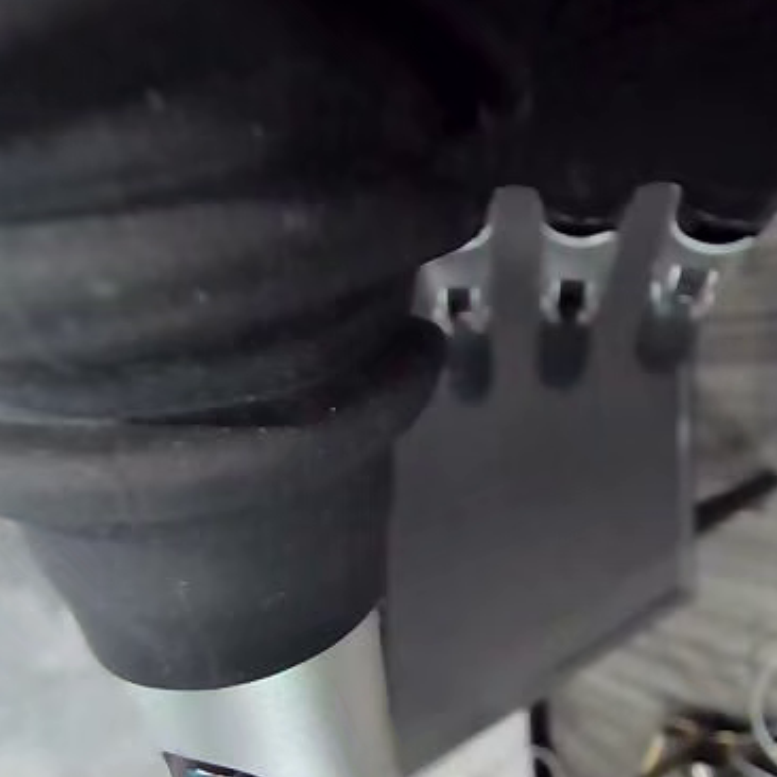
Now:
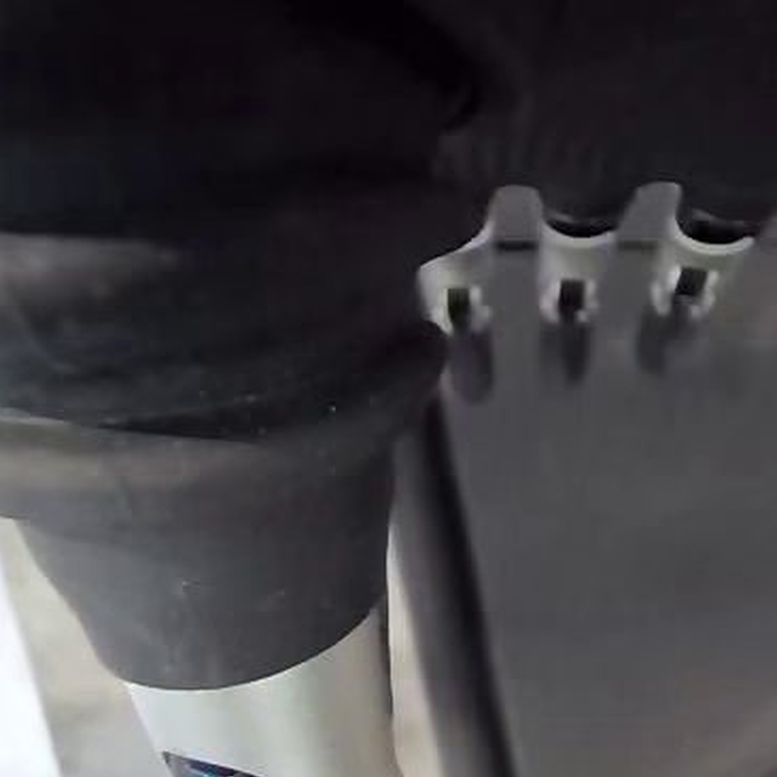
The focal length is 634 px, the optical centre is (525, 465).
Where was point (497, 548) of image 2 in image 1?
hidden
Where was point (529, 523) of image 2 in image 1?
hidden
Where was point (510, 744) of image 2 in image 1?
hidden
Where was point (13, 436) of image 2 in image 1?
on the gripper
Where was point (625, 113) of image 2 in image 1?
on the gripper
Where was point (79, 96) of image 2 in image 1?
on the gripper
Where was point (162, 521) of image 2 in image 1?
on the gripper
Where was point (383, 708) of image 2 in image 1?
on the gripper
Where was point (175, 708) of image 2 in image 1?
on the gripper
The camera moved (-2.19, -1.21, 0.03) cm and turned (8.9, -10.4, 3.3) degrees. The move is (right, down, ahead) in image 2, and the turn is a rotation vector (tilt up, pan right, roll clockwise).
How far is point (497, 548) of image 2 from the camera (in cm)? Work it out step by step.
Match in image 1: hidden, so can't triangulate
Estimated depth ≈ 30.4 cm
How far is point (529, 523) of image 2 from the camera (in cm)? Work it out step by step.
Match in image 1: hidden, so can't triangulate
Estimated depth ≈ 31.4 cm
